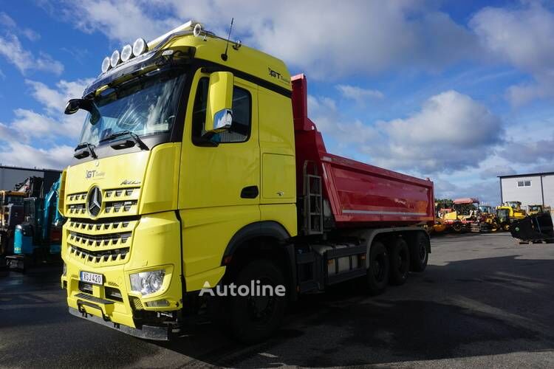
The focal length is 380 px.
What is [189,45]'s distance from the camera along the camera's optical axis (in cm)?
407

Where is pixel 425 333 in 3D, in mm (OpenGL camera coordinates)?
(1886, -1895, -4863)

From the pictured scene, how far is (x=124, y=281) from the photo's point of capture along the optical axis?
11.5 ft

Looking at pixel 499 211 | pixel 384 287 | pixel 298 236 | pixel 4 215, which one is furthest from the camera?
pixel 499 211

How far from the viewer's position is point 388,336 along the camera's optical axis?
4.76 metres

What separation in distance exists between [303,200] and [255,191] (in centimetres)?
131

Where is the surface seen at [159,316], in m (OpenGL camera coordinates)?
(-1.10, -1.25, -3.61)

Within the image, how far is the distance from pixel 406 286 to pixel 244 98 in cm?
574

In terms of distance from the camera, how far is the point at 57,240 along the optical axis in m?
12.2

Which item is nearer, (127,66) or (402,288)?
(127,66)

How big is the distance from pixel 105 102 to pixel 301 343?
3.71 m

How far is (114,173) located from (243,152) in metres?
1.36

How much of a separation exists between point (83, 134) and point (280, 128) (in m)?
2.51

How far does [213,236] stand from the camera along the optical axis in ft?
12.7

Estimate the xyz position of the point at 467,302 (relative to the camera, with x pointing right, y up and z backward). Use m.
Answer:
(3.27, -2.03, -6.60)

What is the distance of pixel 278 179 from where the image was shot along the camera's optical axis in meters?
4.79

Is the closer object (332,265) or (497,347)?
(497,347)

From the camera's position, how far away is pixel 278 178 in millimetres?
4781

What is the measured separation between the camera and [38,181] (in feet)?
46.3

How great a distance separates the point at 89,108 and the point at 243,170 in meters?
2.22

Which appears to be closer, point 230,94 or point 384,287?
point 230,94

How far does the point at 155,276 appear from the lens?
345cm

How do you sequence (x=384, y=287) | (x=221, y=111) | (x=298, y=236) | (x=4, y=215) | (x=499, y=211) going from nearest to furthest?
(x=221, y=111) → (x=298, y=236) → (x=384, y=287) → (x=4, y=215) → (x=499, y=211)
